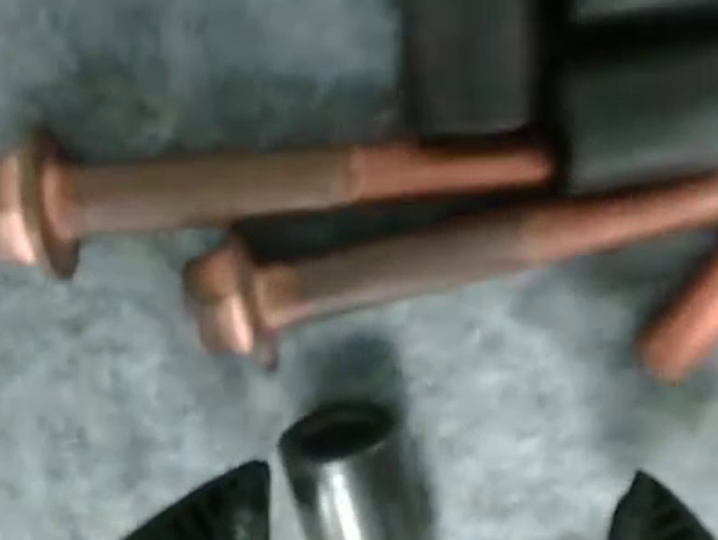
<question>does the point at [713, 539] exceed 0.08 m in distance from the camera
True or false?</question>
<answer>True</answer>
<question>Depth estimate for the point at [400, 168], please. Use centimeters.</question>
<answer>Around 11.0 cm.</answer>
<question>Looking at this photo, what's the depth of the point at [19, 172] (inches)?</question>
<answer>That's 4.0 in.</answer>
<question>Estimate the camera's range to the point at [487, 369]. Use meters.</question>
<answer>I'd say 0.124 m.</answer>
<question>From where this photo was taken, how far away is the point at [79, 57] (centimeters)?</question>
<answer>Maybe 11.0 cm.</answer>
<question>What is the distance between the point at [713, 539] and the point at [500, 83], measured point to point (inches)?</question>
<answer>Around 2.5 in, point to point.</answer>
